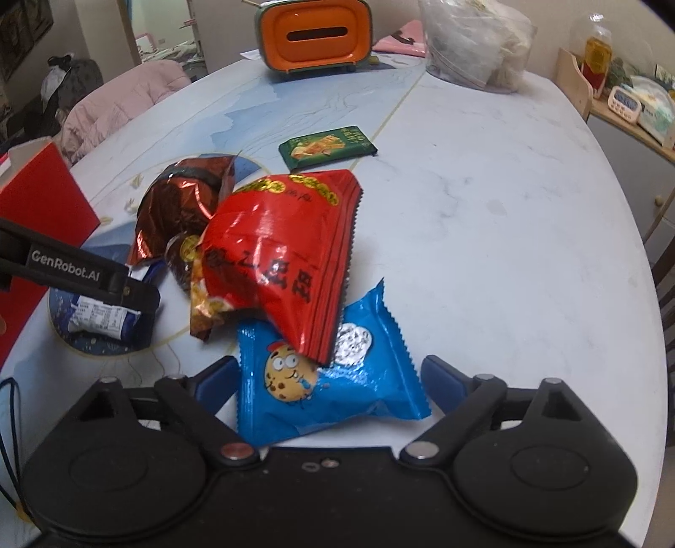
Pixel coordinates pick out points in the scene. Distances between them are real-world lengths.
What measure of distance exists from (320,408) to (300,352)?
0.088ft

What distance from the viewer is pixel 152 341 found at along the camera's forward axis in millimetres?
174

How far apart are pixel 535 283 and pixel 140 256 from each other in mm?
272

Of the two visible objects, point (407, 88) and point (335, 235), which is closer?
point (335, 235)

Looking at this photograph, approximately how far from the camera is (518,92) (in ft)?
1.35

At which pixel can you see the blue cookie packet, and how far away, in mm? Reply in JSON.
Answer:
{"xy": [337, 387], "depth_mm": 125}

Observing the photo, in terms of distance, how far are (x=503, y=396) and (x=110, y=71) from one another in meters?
2.29

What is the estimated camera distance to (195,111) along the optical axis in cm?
39.9

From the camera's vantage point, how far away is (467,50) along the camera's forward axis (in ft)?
1.18

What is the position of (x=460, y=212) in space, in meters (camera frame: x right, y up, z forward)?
(0.099, 0.058, 0.223)

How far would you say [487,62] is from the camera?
36.0 cm

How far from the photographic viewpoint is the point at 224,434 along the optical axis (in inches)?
2.41

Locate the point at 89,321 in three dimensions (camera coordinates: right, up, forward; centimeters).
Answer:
(-16.6, -2.4, 16.8)

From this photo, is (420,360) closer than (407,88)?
Yes

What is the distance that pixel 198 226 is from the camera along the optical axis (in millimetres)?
181

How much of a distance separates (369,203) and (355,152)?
6.9 cm

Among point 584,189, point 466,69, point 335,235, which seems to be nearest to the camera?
point 335,235

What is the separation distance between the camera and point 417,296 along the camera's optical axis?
18.2 centimetres
